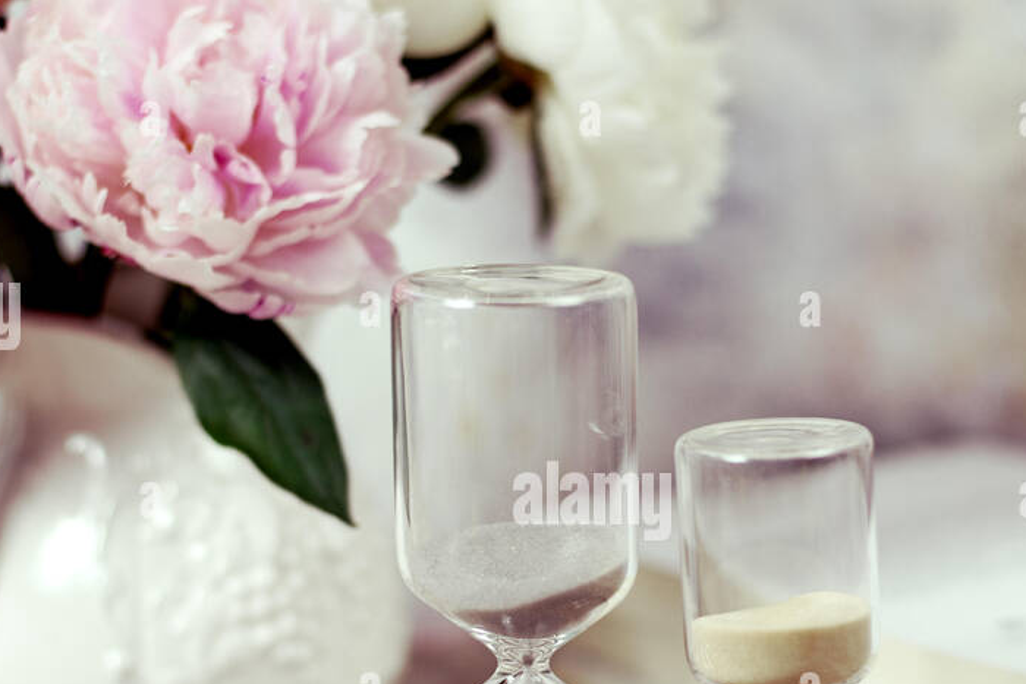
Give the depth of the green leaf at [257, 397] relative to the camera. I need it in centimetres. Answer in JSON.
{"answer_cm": 65.0}
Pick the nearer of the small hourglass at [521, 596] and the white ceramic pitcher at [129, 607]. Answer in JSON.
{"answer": "small hourglass"}
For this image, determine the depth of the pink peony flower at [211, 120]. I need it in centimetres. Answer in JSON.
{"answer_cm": 60.6}
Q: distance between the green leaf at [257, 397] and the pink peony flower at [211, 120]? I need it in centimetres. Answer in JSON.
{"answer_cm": 6.6}
